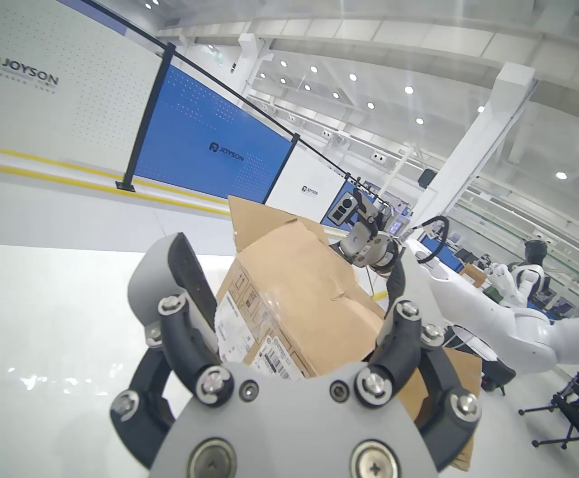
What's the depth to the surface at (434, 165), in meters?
It's about 7.067 m away.
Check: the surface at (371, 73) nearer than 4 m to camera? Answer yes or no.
No
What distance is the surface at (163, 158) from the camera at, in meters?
Roughly 1.890 m.
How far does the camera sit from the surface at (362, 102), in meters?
I'd say 8.080 m.
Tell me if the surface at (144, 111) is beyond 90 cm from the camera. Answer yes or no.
Yes
